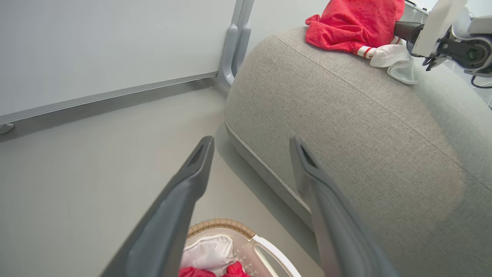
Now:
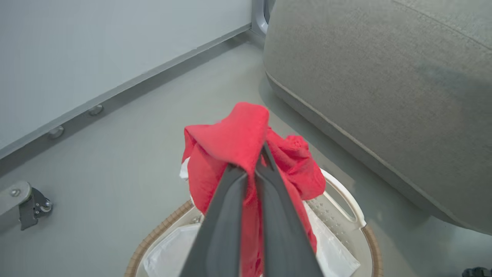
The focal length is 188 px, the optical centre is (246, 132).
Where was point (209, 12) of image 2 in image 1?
[177, 52]
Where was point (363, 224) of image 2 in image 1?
out of view
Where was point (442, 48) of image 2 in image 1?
[390, 134]
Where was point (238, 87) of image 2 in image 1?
[193, 131]
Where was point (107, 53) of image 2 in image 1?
[41, 66]
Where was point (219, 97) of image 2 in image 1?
[170, 139]
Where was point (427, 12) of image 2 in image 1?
[378, 100]
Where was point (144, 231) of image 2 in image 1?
out of view
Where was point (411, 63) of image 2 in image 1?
[363, 143]
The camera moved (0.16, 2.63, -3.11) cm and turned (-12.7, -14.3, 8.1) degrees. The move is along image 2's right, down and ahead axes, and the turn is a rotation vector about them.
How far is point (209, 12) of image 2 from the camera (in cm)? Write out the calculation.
Match in image 1: (177, 52)
Lens distortion: small
With the camera's turn undone = (177, 52) rotated by (12.7, 14.3, -8.1) degrees = (208, 13)
Disparity in x = 208 − 209 = -1 px, too small to triangulate
Depth by eye ≈ 51.7 cm
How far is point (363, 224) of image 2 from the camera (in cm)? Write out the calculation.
Match in image 1: out of view, so can't triangulate
Depth by eye ≈ 25.0 cm
